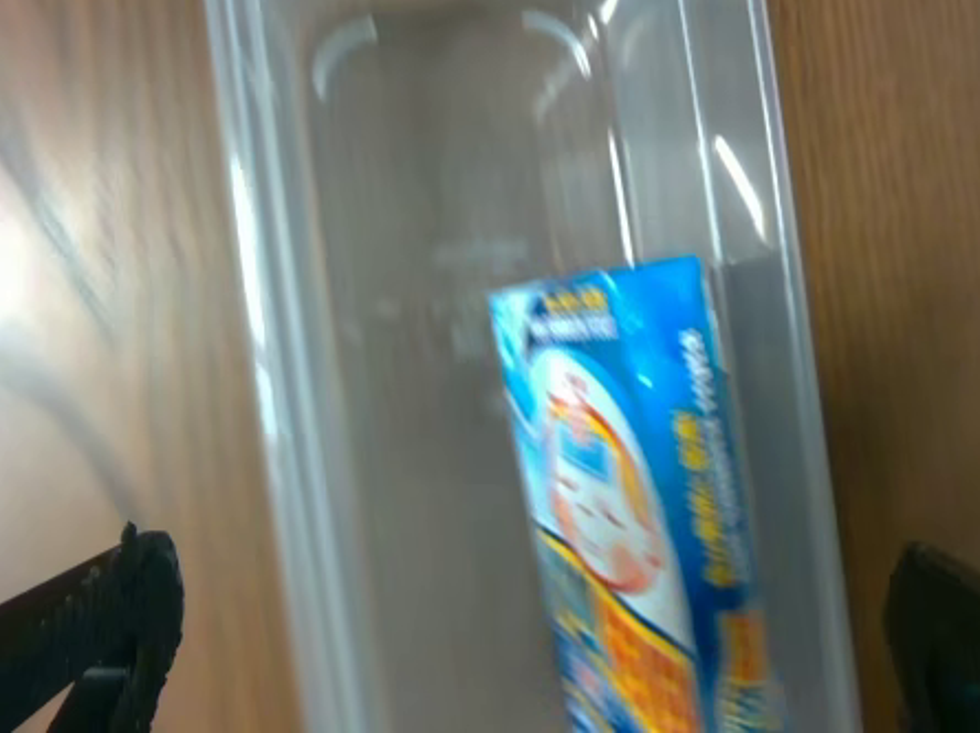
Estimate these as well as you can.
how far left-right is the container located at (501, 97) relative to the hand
Left 0.5 inches.
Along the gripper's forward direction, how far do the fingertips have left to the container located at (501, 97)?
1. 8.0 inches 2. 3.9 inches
1
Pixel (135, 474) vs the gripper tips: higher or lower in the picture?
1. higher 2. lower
1
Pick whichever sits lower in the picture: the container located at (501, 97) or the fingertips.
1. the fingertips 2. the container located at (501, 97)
1
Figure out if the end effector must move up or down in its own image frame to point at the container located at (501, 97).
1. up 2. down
1
